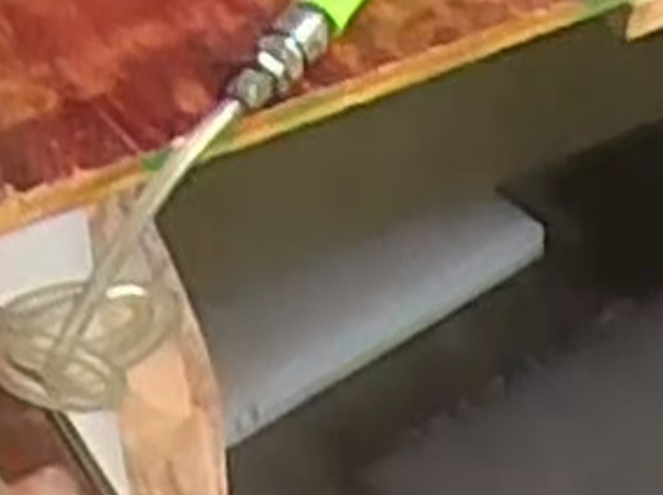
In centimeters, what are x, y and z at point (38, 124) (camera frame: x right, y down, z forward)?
(-11.3, -4.7, 62.1)

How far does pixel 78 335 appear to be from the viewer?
0.633 meters

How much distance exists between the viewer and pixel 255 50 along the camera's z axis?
62.7 cm

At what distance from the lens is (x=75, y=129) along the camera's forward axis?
61.8cm

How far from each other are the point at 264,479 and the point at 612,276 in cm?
52.2

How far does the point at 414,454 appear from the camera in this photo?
1.579 m

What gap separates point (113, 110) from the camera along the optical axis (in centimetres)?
62.7

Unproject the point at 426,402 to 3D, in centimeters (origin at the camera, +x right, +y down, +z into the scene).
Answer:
(9.9, 16.2, 168.3)

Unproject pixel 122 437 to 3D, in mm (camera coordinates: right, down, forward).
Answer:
(-185, 169, 1439)

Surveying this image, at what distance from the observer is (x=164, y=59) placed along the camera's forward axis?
649 millimetres

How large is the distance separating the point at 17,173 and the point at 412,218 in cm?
119.6

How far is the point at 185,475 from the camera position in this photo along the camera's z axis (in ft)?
4.820

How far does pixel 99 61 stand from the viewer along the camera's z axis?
2.131ft

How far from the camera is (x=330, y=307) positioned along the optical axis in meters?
1.844
